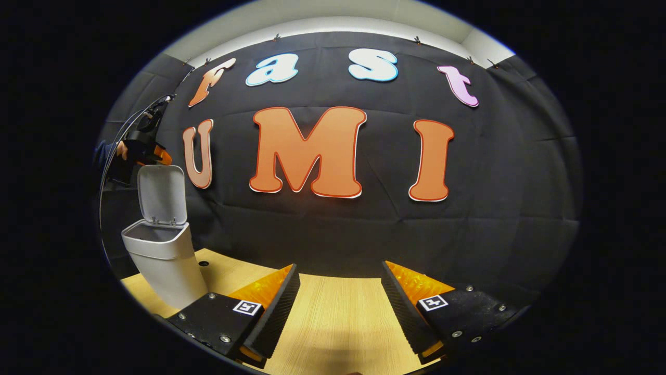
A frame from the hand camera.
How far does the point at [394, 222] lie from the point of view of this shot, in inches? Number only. 19.3
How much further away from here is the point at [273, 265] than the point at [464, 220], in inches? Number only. 4.4
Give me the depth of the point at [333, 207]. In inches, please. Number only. 19.3
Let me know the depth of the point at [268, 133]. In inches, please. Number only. 18.4
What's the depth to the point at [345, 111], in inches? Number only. 17.6
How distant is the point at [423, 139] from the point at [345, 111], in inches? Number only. 10.2
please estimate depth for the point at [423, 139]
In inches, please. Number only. 17.4
